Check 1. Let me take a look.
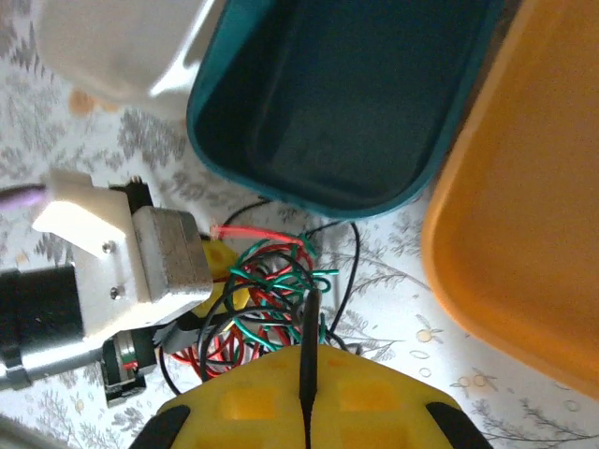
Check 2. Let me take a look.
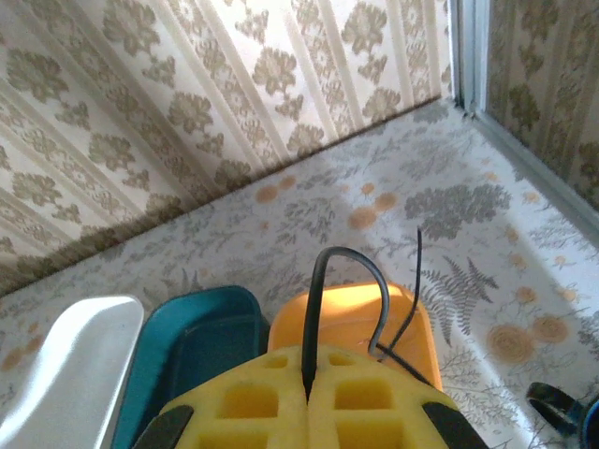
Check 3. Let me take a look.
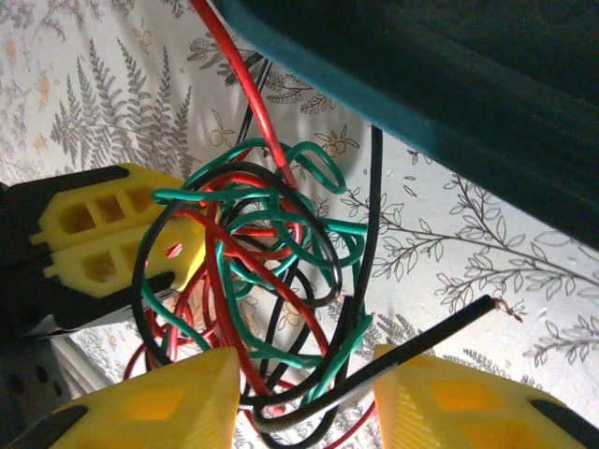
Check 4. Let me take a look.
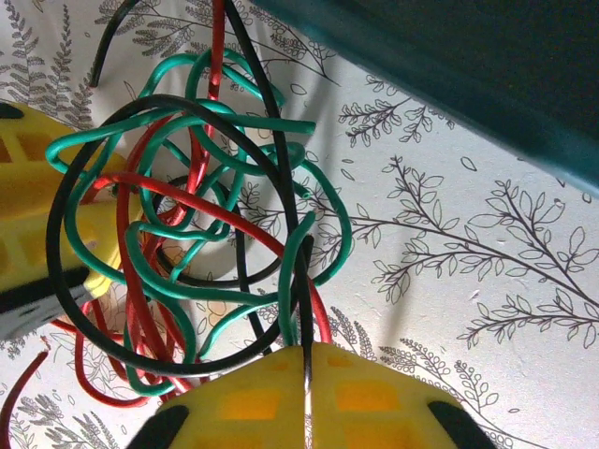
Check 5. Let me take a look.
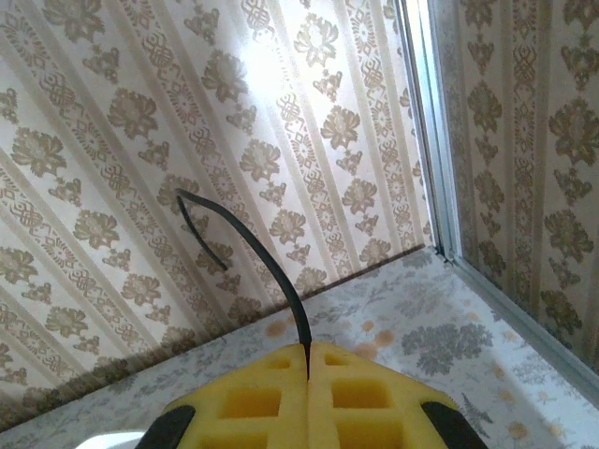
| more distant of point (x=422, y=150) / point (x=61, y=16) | point (x=422, y=150) |
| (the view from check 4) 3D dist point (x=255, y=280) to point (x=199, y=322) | 3.3cm |
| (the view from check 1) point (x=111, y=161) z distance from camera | 34.3cm |
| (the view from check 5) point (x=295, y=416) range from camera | 6.2cm |
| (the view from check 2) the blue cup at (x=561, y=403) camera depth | 26.3cm |
